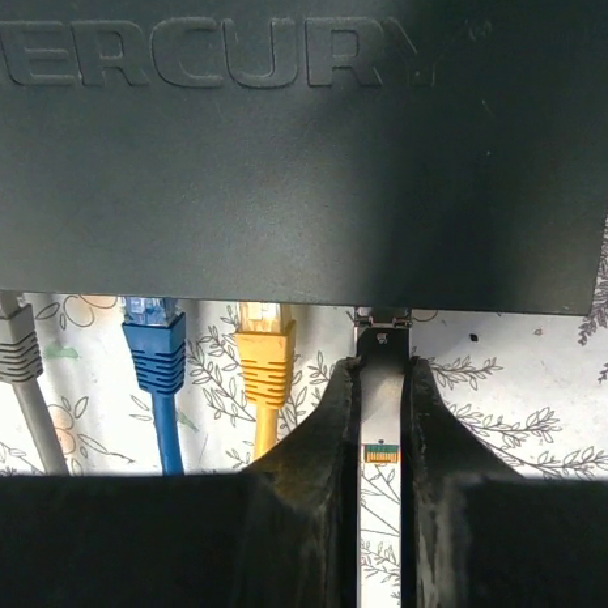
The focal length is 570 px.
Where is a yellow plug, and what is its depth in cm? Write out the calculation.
Location: (263, 336)
Endpoints: (243, 381), (290, 381)
Apparent span = 290 - 243 = 47 px
Physical span ≈ 1.2 cm
Distance = focal length * physical span / apparent span = 570 * 1.2 / 47 = 14.6 cm
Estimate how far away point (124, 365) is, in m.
0.166
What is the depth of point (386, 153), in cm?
10.6
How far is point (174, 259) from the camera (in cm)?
12.0
